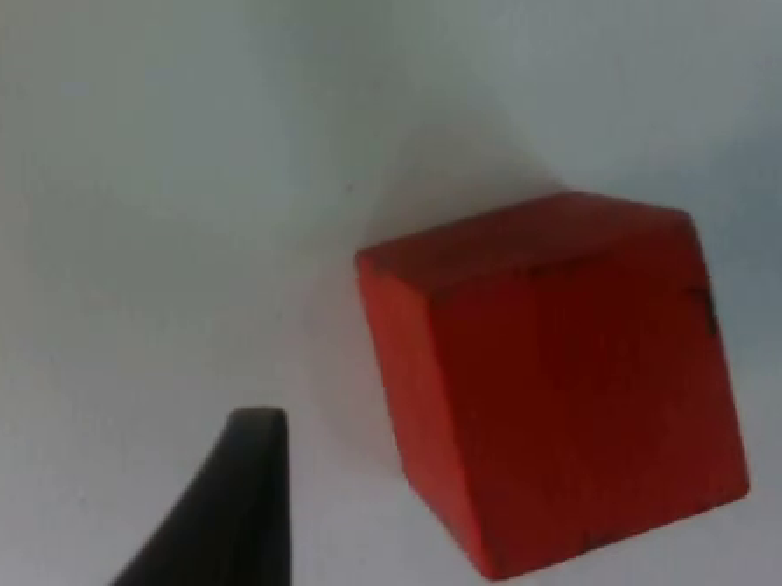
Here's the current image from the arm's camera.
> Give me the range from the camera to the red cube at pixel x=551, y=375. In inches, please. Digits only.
6.8
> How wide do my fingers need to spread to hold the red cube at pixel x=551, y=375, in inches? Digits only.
2.6
